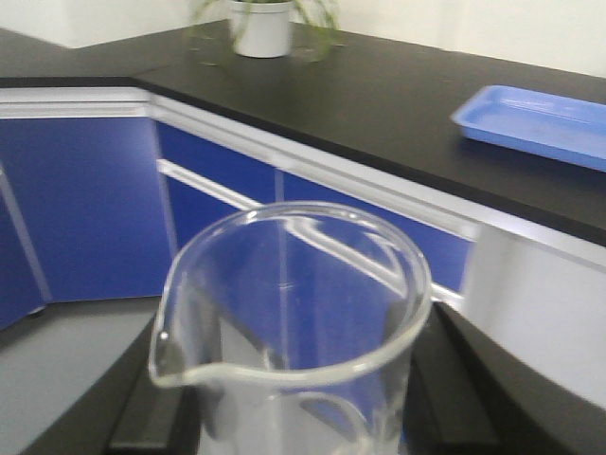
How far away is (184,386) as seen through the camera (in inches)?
3.46

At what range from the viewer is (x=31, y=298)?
1.33 meters

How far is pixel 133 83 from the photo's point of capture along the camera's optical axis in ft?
3.48

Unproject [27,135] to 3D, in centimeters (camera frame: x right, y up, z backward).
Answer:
(-64.5, 18.1, -111.0)

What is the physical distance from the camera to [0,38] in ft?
4.37

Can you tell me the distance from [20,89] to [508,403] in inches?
48.02

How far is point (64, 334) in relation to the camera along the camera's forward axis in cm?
137.4

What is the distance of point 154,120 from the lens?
111.7 centimetres

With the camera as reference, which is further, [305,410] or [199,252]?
[199,252]

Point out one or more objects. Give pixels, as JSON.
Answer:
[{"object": "clear glass beaker", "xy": [293, 331]}]

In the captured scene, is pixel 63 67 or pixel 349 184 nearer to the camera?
pixel 349 184

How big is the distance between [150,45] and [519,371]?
137.6 centimetres

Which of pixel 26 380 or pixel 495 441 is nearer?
pixel 495 441

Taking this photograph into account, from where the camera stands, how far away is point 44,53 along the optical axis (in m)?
1.20

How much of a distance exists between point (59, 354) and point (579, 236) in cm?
130.4

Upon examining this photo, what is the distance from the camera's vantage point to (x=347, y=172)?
787mm

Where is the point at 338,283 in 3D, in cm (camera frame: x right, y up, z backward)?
(1.0, -1.9, -12.5)

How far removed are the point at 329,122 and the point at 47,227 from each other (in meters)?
0.85
